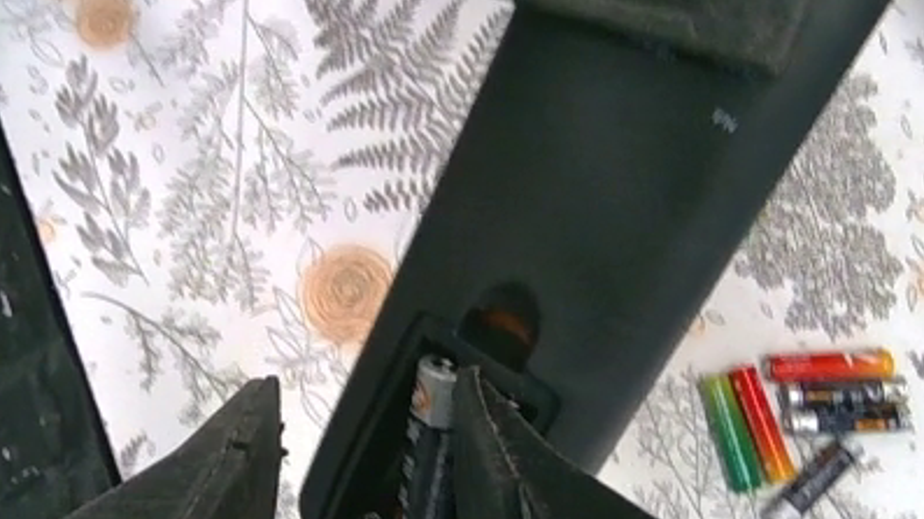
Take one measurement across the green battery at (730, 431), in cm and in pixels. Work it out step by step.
Real size ≈ 4.1 cm
Opposite edges: (714, 378), (748, 489)
Size in the image = √((748 − 714)² + (489 − 378)²) = 116 px
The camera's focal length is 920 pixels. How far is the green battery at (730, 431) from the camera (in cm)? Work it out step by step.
Distance = focal length × real size ÷ size in the image = 920 × 4.1 ÷ 116 = 32.5 cm
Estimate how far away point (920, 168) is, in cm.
35.3
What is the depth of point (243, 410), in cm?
12.6
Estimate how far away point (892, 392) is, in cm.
32.8
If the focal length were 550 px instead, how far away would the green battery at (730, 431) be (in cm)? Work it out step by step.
Distance = focal length × real size ÷ size in the image = 550 × 4.1 ÷ 116 = 19.4 cm
